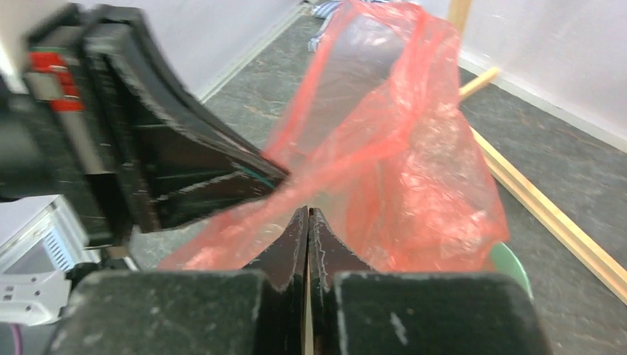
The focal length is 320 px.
**Question:** Depth of the point at (599, 329) from the viewer? I need it in centimeters. Round it.
**Answer:** 42

**Question:** which of the point at (565, 271) and the point at (529, 86) does the camera see from farther away
**Answer:** point at (529, 86)

**Question:** Which would the camera see as farther away: the point at (62, 129) or the point at (537, 227)?
**Answer:** point at (537, 227)

**Question:** From the camera's point of view, is the point at (580, 149) or the point at (287, 339) farther away?
**Answer:** point at (580, 149)

**Question:** Determine the distance from the point at (529, 86) to the point at (62, 129). I need it in centimeters. Round it.
**Answer:** 68

**Question:** How far are the point at (287, 339) and the point at (599, 329) from each other? I need it in centimeters. Round it.
**Answer:** 56

